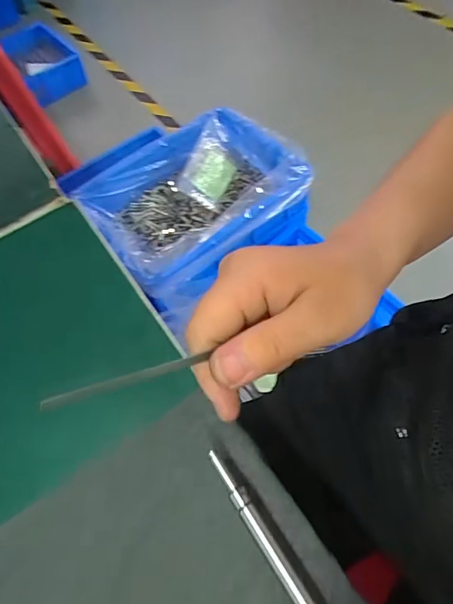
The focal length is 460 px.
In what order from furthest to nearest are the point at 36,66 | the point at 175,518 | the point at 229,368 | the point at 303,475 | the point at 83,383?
the point at 36,66 > the point at 303,475 > the point at 83,383 > the point at 175,518 > the point at 229,368

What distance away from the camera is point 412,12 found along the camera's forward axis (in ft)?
5.382

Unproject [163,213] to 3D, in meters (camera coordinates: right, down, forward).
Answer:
(-0.134, -0.187, 0.966)

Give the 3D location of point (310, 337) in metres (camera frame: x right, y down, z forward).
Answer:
(0.036, 0.015, 0.197)

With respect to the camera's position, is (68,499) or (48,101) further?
(48,101)

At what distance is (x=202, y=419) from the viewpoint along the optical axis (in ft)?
0.762

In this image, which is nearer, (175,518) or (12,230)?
(175,518)

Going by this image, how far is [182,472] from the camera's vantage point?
0.224 metres

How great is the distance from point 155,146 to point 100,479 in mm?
840

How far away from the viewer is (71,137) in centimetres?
152.0

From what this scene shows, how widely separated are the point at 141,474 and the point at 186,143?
860 millimetres

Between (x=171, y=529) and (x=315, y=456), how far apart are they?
21.3 centimetres

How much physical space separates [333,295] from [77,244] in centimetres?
17.3

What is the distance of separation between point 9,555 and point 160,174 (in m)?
0.872

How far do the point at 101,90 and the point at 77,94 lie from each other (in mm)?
78

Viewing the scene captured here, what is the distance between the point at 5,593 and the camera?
20.5 cm

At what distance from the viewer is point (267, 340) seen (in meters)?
0.193

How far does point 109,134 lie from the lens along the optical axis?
1527 millimetres

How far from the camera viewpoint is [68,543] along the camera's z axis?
214mm

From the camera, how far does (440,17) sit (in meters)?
1.632

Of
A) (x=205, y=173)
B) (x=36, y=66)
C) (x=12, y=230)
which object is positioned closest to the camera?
(x=12, y=230)

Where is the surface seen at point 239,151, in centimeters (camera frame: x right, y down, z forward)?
(3.0, -33.3, 99.9)

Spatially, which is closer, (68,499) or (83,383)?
(68,499)
